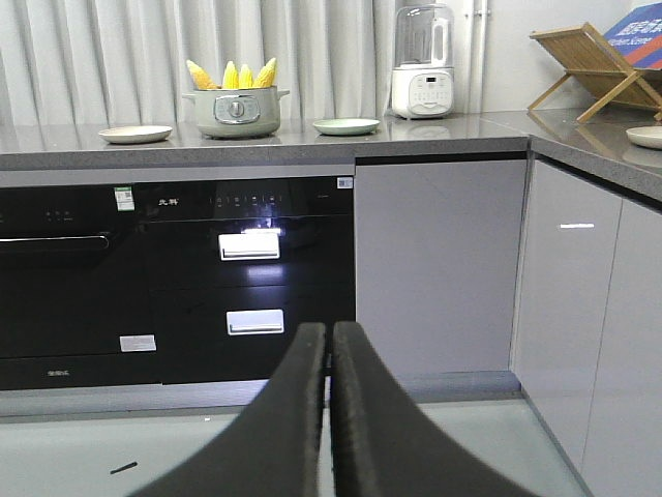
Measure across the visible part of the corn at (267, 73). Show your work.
Real span ≈ 8.5 cm
Opposite edges: (260, 87), (276, 60)
Span in the image = √((276 - 260)² + (87 - 60)²) = 31 px
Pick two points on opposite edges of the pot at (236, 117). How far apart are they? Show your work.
Real span ≈ 12.5 cm
Opposite edges: (235, 89), (238, 136)
Span in the image = √((238 - 235)² + (136 - 89)²) = 47 px
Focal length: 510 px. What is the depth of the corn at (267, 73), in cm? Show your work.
Distance = focal length · real span / span in the image = 510 · 8.5 / 31 = 139.8 cm
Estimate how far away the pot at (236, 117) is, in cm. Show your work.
Distance = focal length · real span / span in the image = 510 · 12.5 / 47 = 135.6 cm
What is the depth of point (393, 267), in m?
1.45
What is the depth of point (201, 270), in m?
1.44
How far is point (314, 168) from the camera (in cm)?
135.5
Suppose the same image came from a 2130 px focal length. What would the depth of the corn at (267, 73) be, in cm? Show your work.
Distance = focal length · real span / span in the image = 2130 · 8.5 / 31 = 584.0 cm
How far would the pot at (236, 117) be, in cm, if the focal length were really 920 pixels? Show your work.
Distance = focal length · real span / span in the image = 920 · 12.5 / 47 = 244.7 cm
